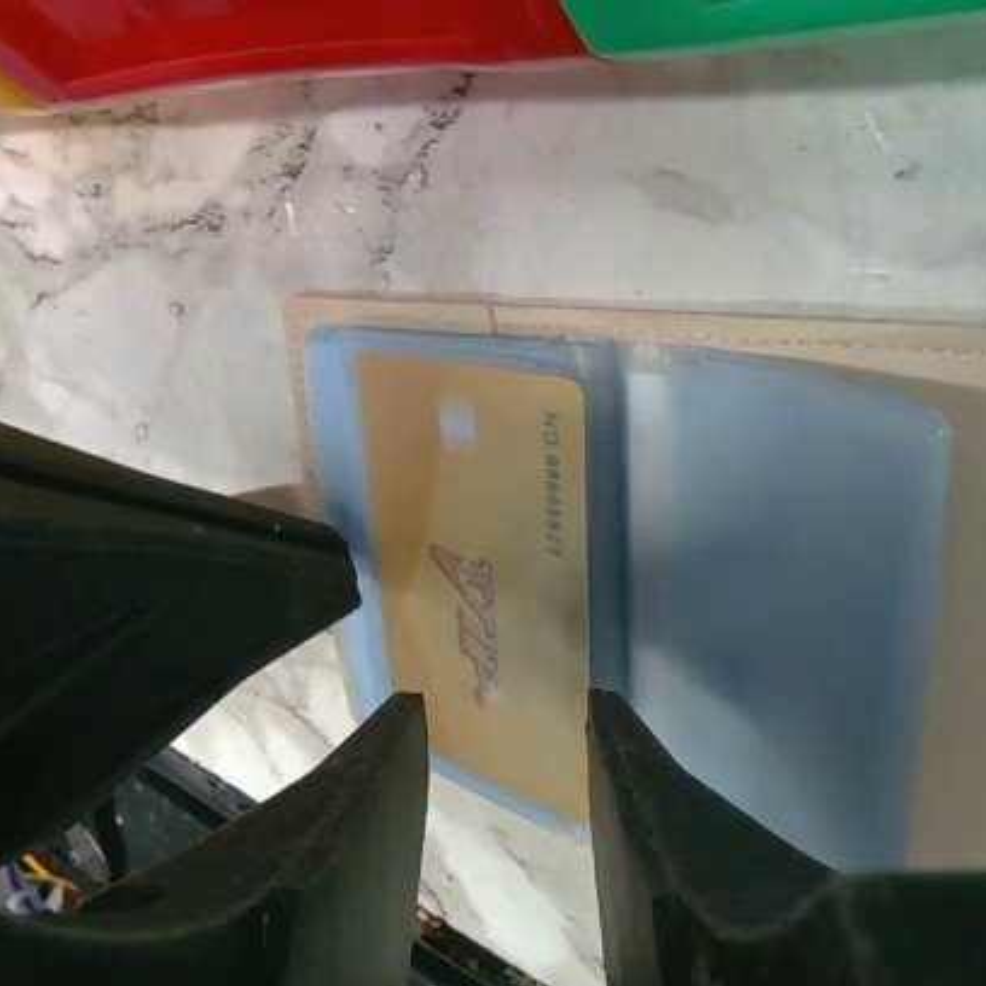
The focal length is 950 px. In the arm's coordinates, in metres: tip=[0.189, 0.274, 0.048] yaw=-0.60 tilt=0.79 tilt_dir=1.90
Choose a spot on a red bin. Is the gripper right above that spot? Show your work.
Red bin: pixel (71, 49)
Spot straight below the gripper: (597, 650)
Gap right in the picture ≈ -0.079 m
Gap up in the picture ≈ 0.096 m
Picture right, in the arm's axes = (cos(yaw), sin(yaw)) = (cos(-0.60), sin(-0.60)) = (0.825, -0.565)
Picture up, in the arm's axes = (-sin(yaw), cos(yaw)) = (0.565, 0.825)
Move = gap right × picture right + gap up × picture up = -0.079 × (0.825, -0.565) + 0.096 × (0.565, 0.825) = (-0.011, 0.124) m
New position = tip + move = (0.189, 0.274) + (-0.011, 0.124) = (0.178, 0.398) m
Length of the move = √((-0.011)² + 0.124²) = 0.124 m
Lined up (within 0.02 m)? 0.124 ≥ 0.02, so no
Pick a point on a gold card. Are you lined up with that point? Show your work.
Gold card: pixel (474, 448)
Spot straight below the gripper: (597, 650)
Gap right in the picture ≈ -0.026 m
Gap up in the picture ≈ 0.033 m
Picture right, in the arm's axes = (cos(yaw), sin(yaw)) = (cos(-0.60), sin(-0.60)) = (0.825, -0.565)
Picture up, in the arm's axes = (-sin(yaw), cos(yaw)) = (0.565, 0.825)
Move = gap right × picture right + gap up × picture up = -0.026 × (0.825, -0.565) + 0.033 × (0.565, 0.825) = (-0.003, 0.042) m
New position = tip + move = (0.189, 0.274) + (-0.003, 0.042) = (0.186, 0.316) m
Length of the move = √((-0.003)² + 0.042²) = 0.042 m
Lined up (within 0.02 m)? 0.042 ≥ 0.02, so no
